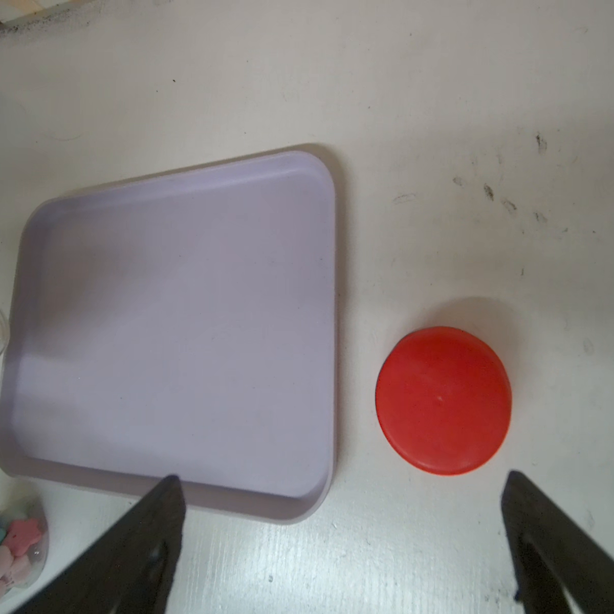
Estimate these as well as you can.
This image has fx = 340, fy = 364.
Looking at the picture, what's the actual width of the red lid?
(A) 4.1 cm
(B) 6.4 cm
B
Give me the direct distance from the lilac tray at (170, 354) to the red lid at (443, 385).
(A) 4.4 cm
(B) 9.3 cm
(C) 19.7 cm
C
